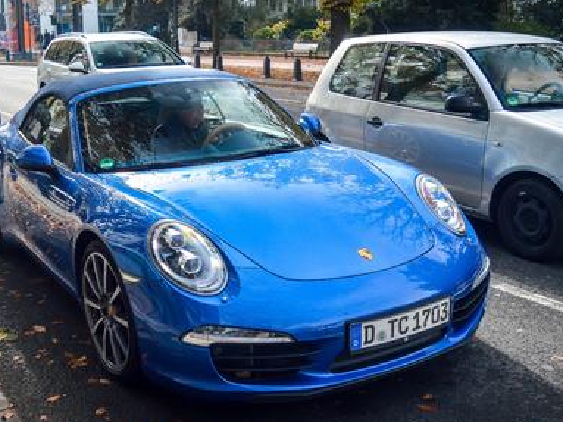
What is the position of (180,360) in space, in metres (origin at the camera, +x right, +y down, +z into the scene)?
(-0.45, 0.66, 3.52)

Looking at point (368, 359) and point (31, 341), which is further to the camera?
point (31, 341)

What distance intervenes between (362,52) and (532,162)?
227 cm

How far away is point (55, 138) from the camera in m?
5.09

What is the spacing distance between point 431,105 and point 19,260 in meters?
3.65

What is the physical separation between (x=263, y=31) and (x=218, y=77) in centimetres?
5889

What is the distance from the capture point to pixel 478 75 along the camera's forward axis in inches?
259

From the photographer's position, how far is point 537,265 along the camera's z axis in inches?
240

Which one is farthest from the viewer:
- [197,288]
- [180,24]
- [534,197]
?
[180,24]

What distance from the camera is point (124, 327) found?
3.92m

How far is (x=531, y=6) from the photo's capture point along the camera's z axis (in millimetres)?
50609

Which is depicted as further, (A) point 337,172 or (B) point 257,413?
(A) point 337,172

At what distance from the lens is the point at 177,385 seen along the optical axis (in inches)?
142

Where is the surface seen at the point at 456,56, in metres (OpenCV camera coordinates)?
(1.44, -1.27, 6.80)

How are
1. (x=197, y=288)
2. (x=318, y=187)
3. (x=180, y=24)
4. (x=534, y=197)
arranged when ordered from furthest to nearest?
(x=180, y=24) → (x=534, y=197) → (x=318, y=187) → (x=197, y=288)

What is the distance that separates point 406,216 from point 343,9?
2155 centimetres

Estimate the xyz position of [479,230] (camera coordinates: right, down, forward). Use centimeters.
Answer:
(173, 17, 714)

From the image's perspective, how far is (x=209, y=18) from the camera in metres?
63.0

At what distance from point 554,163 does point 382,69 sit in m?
2.01

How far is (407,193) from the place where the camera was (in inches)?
172

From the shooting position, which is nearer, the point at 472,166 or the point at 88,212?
the point at 88,212

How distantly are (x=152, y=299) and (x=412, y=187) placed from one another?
63.8 inches

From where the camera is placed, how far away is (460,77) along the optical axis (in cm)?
675
